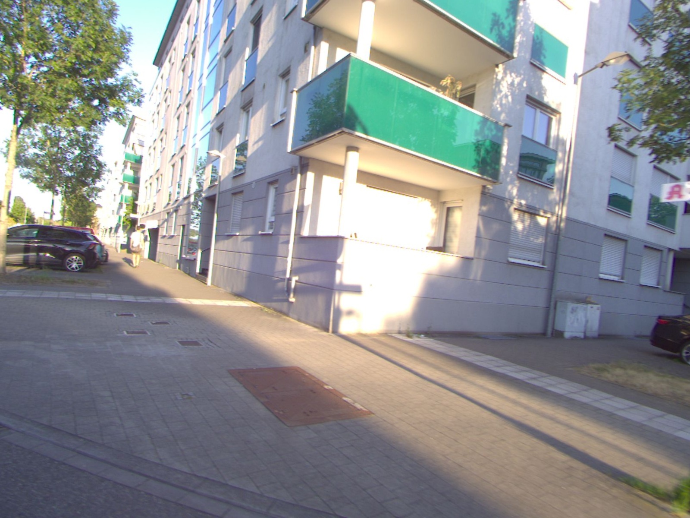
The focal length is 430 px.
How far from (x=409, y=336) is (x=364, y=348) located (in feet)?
6.21

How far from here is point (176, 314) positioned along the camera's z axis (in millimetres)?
8344

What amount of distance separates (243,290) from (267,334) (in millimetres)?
5264

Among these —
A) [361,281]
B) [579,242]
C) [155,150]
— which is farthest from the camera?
[155,150]

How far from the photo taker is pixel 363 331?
8.44 meters

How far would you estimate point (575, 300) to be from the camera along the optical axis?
517 inches

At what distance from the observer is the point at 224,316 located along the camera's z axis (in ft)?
28.7

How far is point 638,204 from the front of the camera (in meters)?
15.2

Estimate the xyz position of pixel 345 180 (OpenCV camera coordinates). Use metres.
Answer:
(-0.01, -1.76, 9.94)

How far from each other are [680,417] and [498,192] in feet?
20.4

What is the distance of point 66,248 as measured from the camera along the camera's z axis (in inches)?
561

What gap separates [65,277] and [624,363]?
14.6m

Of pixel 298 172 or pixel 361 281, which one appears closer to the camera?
pixel 361 281

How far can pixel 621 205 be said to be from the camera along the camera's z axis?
14.5 meters

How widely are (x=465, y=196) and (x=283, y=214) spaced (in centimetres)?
454

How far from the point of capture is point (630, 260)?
1508cm

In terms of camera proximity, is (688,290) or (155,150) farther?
(155,150)

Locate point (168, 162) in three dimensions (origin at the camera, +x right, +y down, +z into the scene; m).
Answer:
(-11.42, -5.95, 27.12)

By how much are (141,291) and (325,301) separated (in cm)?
579

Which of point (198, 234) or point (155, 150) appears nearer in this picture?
point (198, 234)

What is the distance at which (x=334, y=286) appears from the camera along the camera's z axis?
8.04 metres

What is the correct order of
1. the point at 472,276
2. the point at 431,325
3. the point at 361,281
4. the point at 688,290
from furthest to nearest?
the point at 688,290, the point at 472,276, the point at 431,325, the point at 361,281

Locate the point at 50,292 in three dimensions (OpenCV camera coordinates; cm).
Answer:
(-656, 71, 916)
